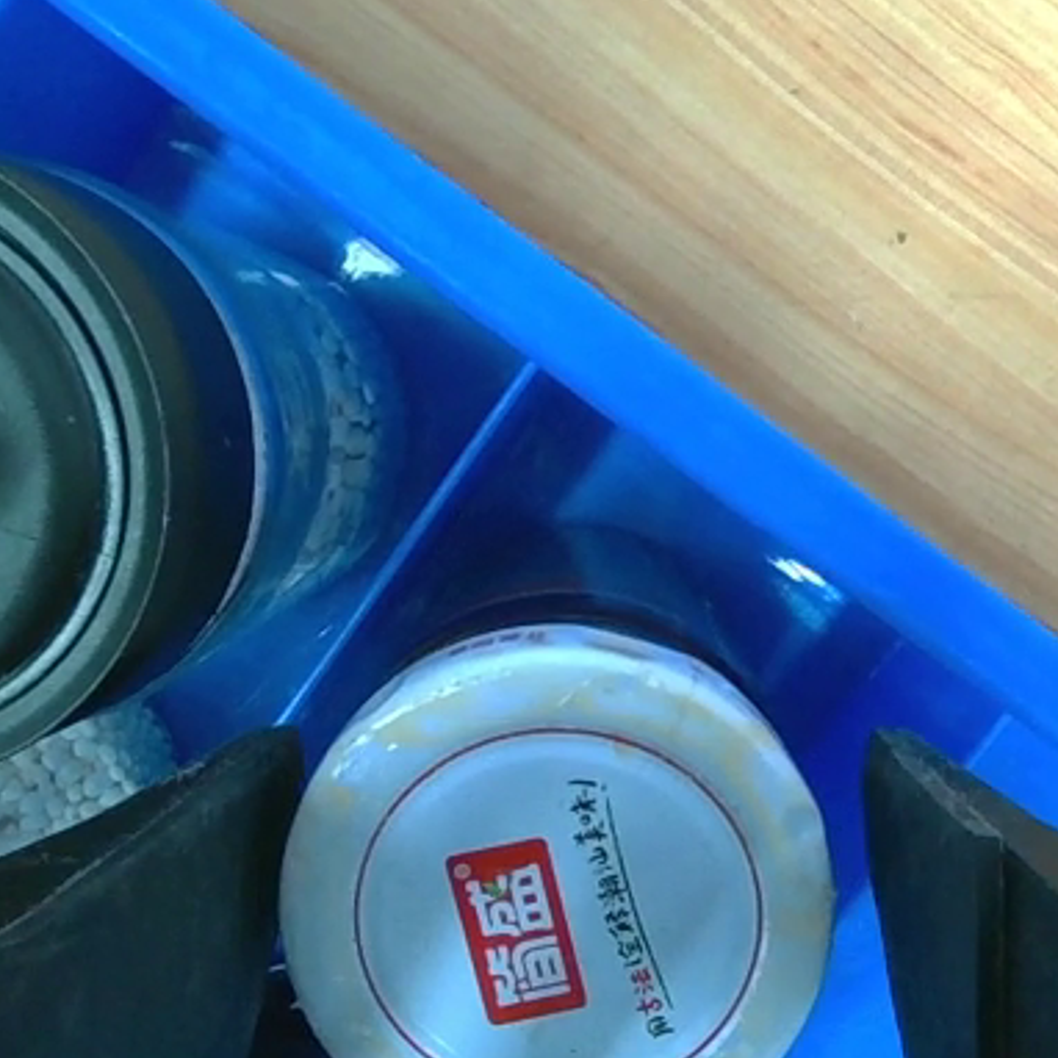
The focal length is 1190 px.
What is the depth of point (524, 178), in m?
0.214
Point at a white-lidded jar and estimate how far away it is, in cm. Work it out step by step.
Location: (560, 871)
Endpoints: (283, 893), (832, 893)
Size in the image = 832 - 283 = 549 px
Physical size ≈ 5.8 cm
Depth = focal length * physical size / size in the image = 1190 * 5.8 / 549 = 12.6 cm
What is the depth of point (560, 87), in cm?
21.2
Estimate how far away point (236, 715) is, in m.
0.226
